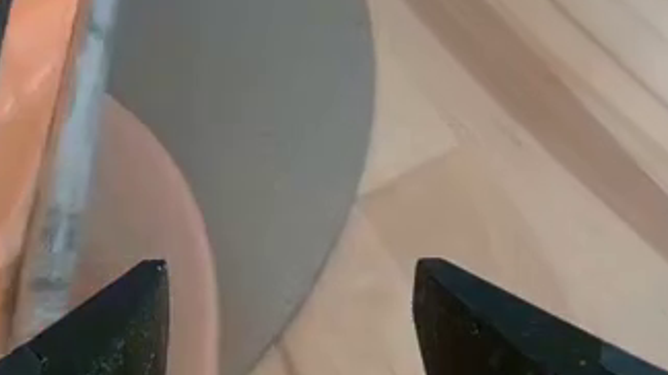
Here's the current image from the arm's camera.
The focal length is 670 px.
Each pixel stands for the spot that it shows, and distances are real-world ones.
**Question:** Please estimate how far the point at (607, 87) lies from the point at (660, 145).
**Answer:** The distance is about 2.8 centimetres.

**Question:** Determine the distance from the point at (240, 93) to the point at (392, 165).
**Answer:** About 6.6 centimetres.

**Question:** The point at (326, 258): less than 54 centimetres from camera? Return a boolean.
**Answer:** true

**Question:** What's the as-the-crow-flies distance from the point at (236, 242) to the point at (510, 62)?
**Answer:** Around 12.7 centimetres, point to point.

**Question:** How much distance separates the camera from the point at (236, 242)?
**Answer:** The point at (236, 242) sits about 23.4 centimetres away.

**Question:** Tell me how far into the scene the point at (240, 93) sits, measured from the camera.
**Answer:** Depth: 26.1 centimetres.

